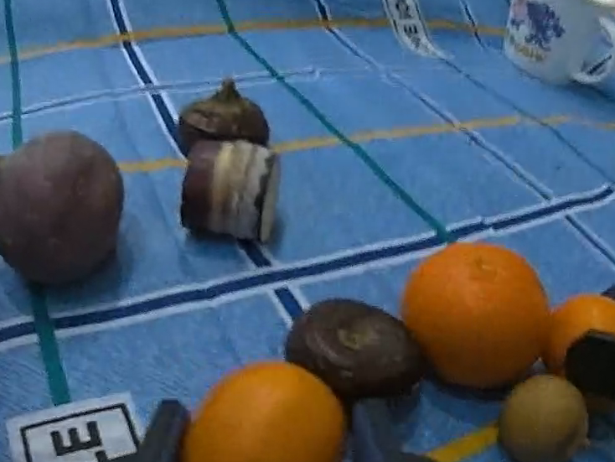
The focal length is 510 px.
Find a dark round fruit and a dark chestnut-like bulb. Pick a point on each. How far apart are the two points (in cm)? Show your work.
Dark round fruit: pixel (354, 347), depth ≈ 13.1 cm
Dark chestnut-like bulb: pixel (224, 119), depth ≈ 21.9 cm
Gap in the image plane ≈ 9.9 cm
Depth gap = 21.9 - 13.1 = 8.8 cm
Straight-line distance = sqrt(gap in the image plane^2 + depth gap^2) = sqrt(9.9^2 + 8.8^2) = 13.2 cm
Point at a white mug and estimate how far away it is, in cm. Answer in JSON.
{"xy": [562, 20], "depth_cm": 33.2}
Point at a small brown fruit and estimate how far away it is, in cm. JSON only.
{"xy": [543, 421], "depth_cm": 12.2}
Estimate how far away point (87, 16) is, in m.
0.309
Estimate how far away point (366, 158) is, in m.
0.237
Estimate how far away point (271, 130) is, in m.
0.249
